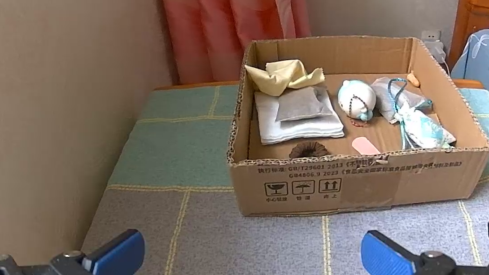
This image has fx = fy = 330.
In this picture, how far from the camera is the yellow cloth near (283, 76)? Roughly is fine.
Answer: roughly 41 cm
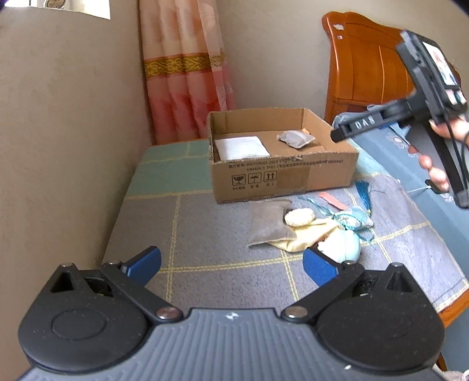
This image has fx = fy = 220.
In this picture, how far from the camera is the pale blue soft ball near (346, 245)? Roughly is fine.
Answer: roughly 23 cm
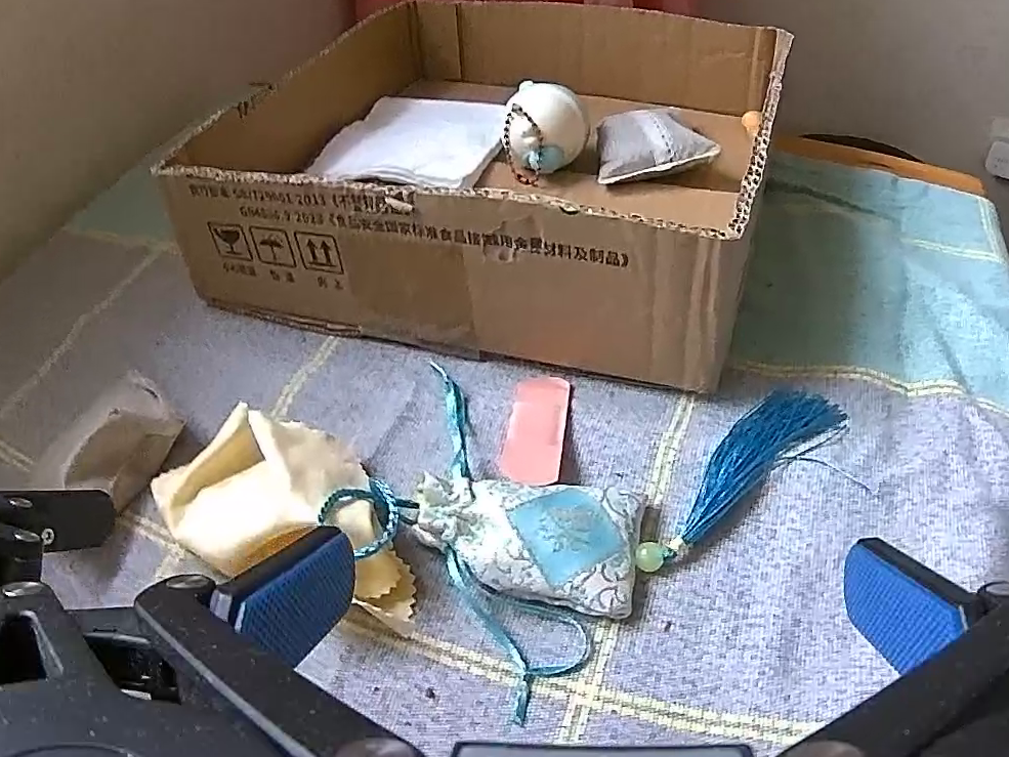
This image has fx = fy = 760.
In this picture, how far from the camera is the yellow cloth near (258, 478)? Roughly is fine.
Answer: roughly 24 cm
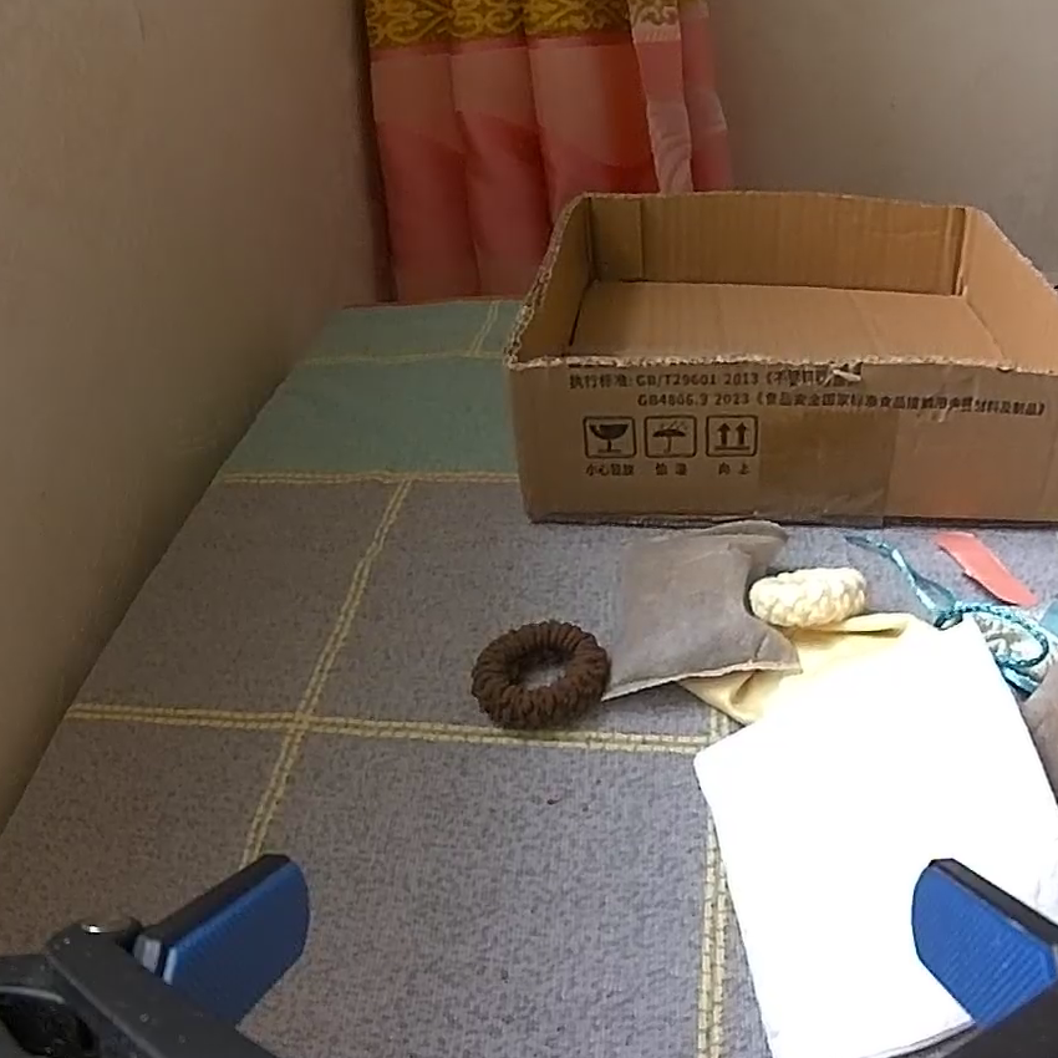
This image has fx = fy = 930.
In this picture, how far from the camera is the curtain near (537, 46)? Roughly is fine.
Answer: roughly 67 cm
